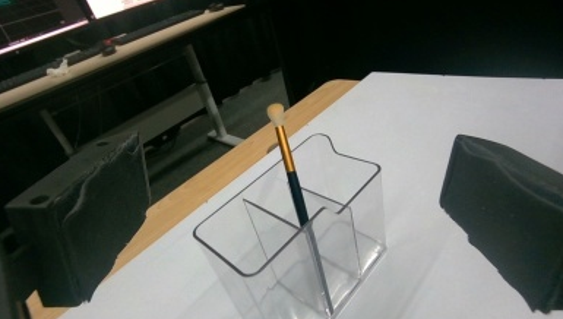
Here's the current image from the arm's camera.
What's the range from the camera to the makeup brush at x=294, y=185? A rough figure will do. Tell me briefly. Close to 24 cm.
The spot at pixel x=187, y=56 is it farther from camera than the spot at pixel x=310, y=234? (Y/N) Y
Tell me how far into the scene the spot at pixel x=271, y=54 sits, measured from the camera. A rough figure will do. Tell me briefly. It's 268 cm away.
What depth would a depth sensor at the camera report for the spot at pixel x=344, y=122? A rough figure will do. Tell me briefly. 48 cm.
For this photo, is the spot at pixel x=328, y=49 or the spot at pixel x=158, y=195 closer to the camera? Tell me briefly. The spot at pixel x=328, y=49.
how far away is the makeup brush at x=294, y=185 from the spot at pixel x=271, y=54
A rough figure will do. Tell me briefly. Around 261 cm, point to point.
Looking at this photo, what's the depth of the spot at pixel x=461, y=248? A rough figure will do. Tell me briefly. About 26 cm.
How distant is the spot at pixel x=461, y=248 from the spot at pixel x=310, y=234? A rough figure will do. Tell me briefly. roughly 15 cm
